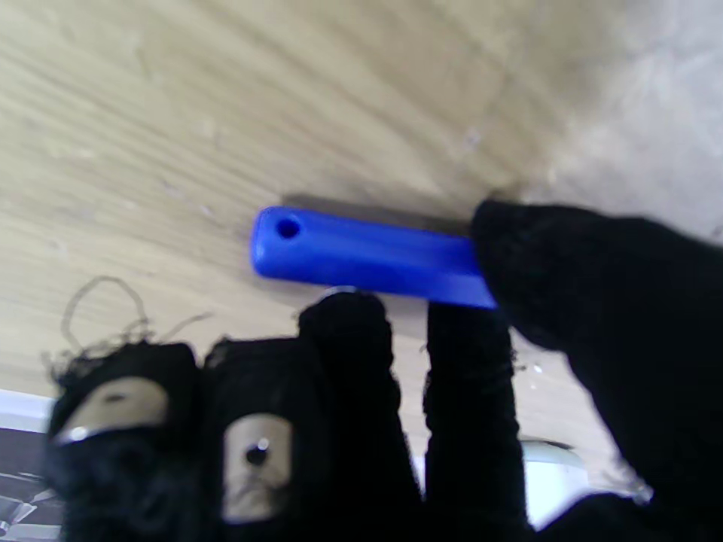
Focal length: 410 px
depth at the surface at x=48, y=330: 18.0 centimeters
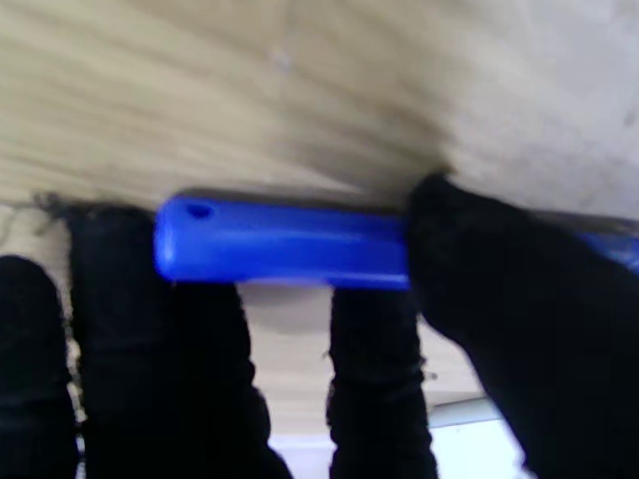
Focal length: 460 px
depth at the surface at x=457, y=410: 35.1 centimeters
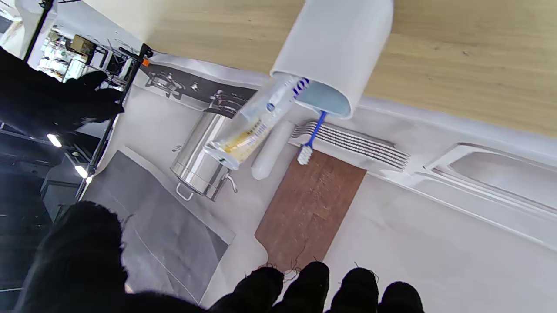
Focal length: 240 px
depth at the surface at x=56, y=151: 441.4 centimeters
